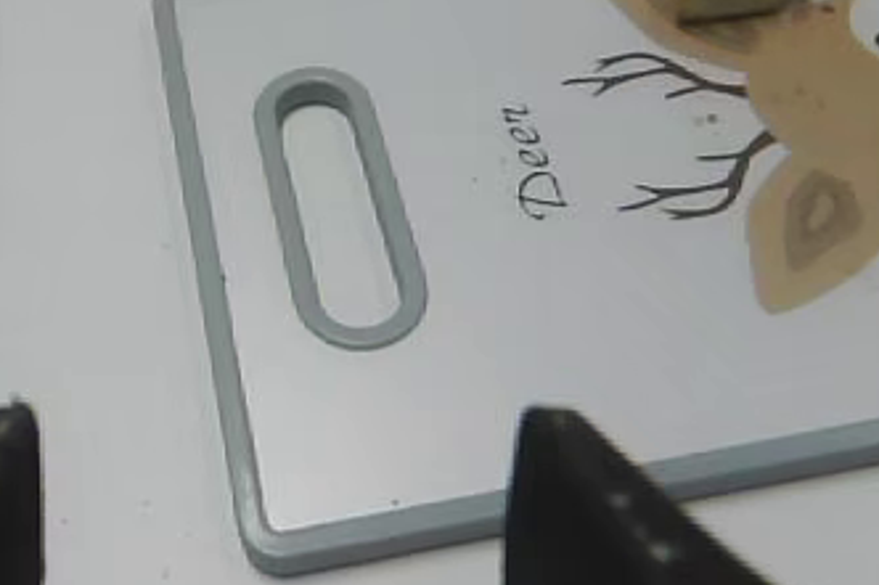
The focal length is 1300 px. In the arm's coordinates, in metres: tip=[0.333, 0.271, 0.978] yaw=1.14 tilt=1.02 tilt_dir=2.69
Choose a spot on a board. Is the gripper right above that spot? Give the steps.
Board: pixel (507, 361)
Going straight down, the gripper lands: below the image
Offset right in the image ≈ 0.078 m
Offset up in the image ≈ 0.137 m
Image right, in the arm's axes = (cos(yaw), sin(yaw)) = (cos(1.14), sin(1.14)) = (0.418, 0.909)
Image up, in the arm's axes = (-sin(yaw), cos(yaw)) = (-0.909, 0.418)
Move = offset right * image right + offset up * image up = 0.078 * (0.418, 0.909) + 0.137 * (-0.909, 0.418) = (-0.092, 0.128) m
New position = tip + move = (0.333, 0.271) + (-0.092, 0.128) = (0.241, 0.399) m
Length of the move = sqrt((-0.092)^2 + 0.128^2) = 0.158 m
Lined up (within 0.02 m)? 0.158 >= 0.02, so no
